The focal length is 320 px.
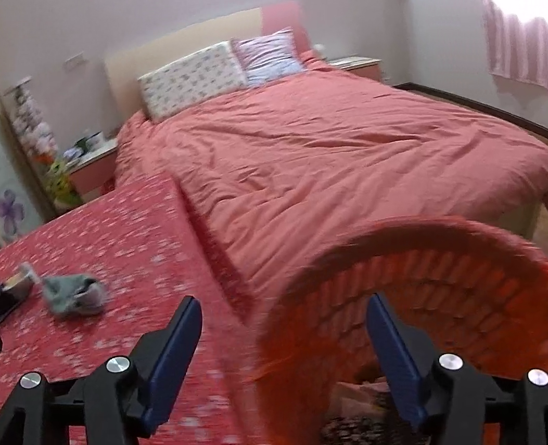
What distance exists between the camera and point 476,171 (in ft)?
2.282

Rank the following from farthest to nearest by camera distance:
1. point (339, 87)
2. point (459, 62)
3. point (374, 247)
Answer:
point (459, 62)
point (339, 87)
point (374, 247)

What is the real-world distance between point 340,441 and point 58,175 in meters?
2.200

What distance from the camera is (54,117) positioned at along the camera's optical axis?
5.794ft

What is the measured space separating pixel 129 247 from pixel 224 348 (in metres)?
0.189

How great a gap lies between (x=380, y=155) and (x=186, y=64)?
59.03 inches

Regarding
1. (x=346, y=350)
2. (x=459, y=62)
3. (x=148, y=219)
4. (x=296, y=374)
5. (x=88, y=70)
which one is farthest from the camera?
(x=459, y=62)

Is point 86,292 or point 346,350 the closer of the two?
point 86,292

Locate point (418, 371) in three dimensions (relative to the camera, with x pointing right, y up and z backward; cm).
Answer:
(3.7, -3.9, -7.1)

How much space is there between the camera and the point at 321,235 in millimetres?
657

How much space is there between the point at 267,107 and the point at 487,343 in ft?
4.738

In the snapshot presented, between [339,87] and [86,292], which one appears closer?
[86,292]

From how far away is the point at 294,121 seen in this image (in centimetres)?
127.6

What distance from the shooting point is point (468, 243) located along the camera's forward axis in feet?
0.827

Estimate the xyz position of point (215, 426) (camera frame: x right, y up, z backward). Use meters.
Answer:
(-0.037, -0.124, -0.164)

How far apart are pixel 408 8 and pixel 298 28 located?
1.130 metres

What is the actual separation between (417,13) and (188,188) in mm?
2566

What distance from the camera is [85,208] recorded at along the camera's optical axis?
46.8cm

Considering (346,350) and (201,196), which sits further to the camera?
(201,196)

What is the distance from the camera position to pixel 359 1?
6.973 feet

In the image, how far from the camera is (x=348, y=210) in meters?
0.698

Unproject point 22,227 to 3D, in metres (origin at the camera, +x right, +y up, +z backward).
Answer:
(-1.583, -0.038, -1.547)

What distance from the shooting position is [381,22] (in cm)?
227.9
